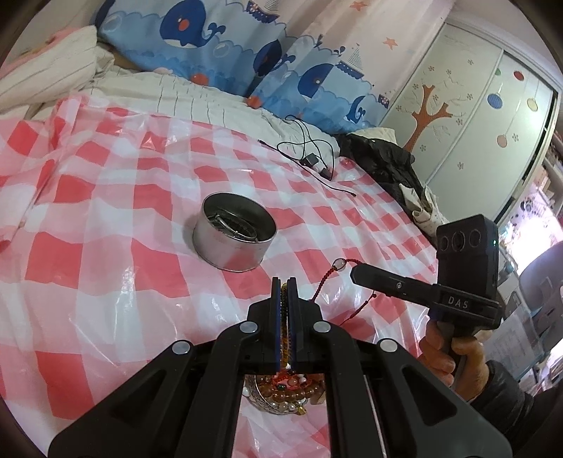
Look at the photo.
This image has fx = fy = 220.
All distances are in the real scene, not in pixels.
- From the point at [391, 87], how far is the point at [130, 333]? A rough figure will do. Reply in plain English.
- Measured point to point, the point at [391, 87] and the point at [130, 333] are 166 cm apart.
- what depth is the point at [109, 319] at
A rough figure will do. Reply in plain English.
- The point at [109, 319] lies at roughly 12 cm from the camera.
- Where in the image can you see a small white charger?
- I can't tell, because I don't see any small white charger.
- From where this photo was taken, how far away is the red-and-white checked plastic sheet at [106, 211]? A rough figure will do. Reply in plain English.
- From where the picture was taken, the red-and-white checked plastic sheet at [106, 211] is about 17 cm away.
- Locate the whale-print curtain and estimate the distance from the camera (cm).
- [246, 46], 73 cm
